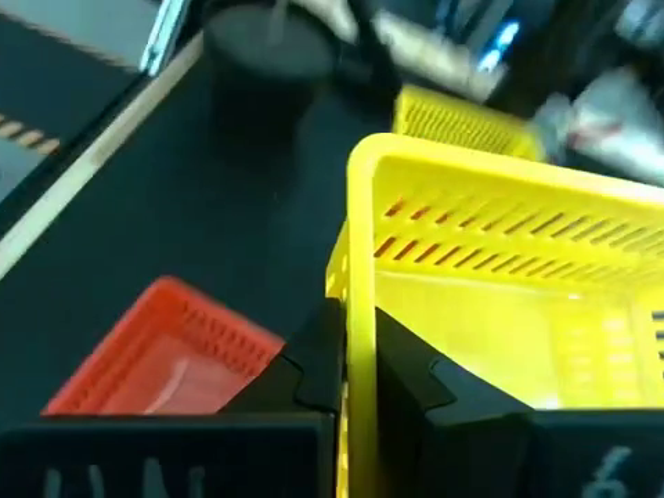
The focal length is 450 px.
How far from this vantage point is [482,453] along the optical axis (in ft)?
0.153

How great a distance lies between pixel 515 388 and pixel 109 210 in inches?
12.21

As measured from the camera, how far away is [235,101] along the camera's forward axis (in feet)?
1.259

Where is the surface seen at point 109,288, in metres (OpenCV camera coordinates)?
(-0.158, 0.028, 0.313)

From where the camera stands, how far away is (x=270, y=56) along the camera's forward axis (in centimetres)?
36.2

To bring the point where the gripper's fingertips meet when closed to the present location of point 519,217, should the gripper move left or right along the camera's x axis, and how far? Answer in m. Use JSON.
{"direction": "right", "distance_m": 0.053}

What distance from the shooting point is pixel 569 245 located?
15.7 centimetres

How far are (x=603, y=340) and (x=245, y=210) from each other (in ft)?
0.931

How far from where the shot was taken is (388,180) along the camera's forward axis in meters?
0.123

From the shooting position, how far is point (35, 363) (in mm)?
272

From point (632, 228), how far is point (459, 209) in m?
0.059

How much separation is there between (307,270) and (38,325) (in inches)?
7.79

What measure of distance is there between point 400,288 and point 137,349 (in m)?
0.189

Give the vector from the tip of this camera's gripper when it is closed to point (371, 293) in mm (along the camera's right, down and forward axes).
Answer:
(3, -9, -16)

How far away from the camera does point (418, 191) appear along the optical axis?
129mm

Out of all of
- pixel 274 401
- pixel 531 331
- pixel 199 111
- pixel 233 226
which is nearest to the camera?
pixel 274 401

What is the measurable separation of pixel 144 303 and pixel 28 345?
0.289ft

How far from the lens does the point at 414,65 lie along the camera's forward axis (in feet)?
1.869

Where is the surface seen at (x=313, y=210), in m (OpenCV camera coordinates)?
(-0.018, -0.035, 0.414)

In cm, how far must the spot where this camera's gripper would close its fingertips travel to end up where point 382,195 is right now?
4.0

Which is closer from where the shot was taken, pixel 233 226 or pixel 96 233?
pixel 96 233

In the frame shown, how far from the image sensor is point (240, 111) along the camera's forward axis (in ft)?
1.292

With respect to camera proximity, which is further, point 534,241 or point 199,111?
point 199,111

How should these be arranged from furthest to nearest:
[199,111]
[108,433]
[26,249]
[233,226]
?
[199,111], [233,226], [26,249], [108,433]

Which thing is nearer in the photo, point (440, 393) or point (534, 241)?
point (440, 393)

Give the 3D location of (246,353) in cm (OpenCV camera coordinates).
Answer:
(-5.5, 6.7, 28.7)

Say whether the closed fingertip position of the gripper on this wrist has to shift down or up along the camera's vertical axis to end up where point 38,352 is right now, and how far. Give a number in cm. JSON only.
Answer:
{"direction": "down", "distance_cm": 4.7}
